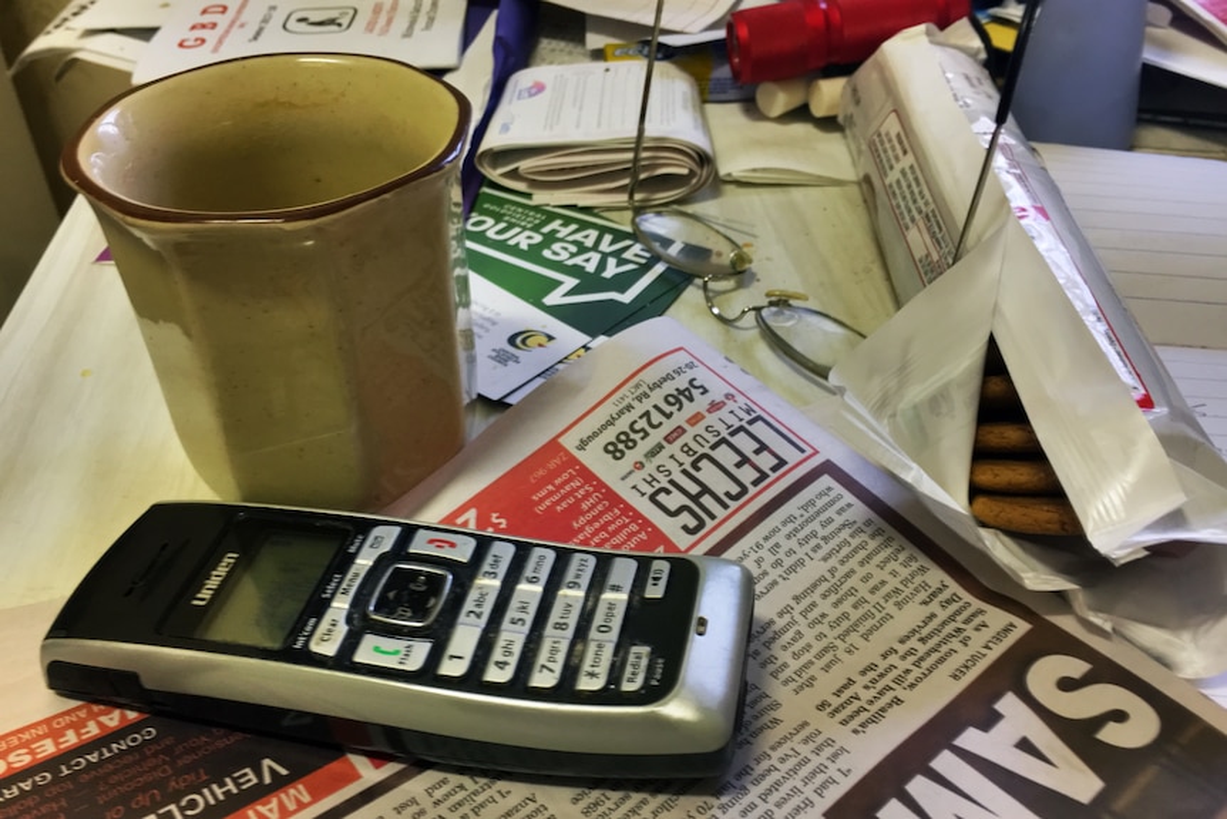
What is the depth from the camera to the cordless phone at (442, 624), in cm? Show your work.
Edges: (71, 601), (747, 682)
Real span parallel to the image plane ≈ 18.7 cm
Span in pixels = √((747 - 71)² + (682 - 601)²) = 681 px
Focal length ≈ 950 px
Depth = focal length · real span / span in pixels = 950 · 18.7 / 681 = 26.1 cm
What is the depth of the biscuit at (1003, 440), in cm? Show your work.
Edges: (974, 438), (1037, 438)
Real span parallel to the image plane ≈ 2.0 cm
Span in pixels = 1037 - 974 = 63 px
Depth = focal length · real span / span in pixels = 950 · 2.0 / 63 = 30.2 cm
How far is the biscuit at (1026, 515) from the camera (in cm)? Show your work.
Edges: (972, 513), (1077, 517)
Real span parallel to the image plane ≈ 3.3 cm
Span in pixels = √((1077 - 972)² + (517 - 513)²) = 105 px
Depth = focal length · real span / span in pixels = 950 · 3.3 / 105 = 29.9 cm
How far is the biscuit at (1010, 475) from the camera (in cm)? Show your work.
Edges: (970, 476), (1056, 476)
Real span parallel to the image plane ≈ 2.7 cm
Span in pixels = 1056 - 970 = 86 px
Depth = focal length · real span / span in pixels = 950 · 2.7 / 86 = 29.8 cm
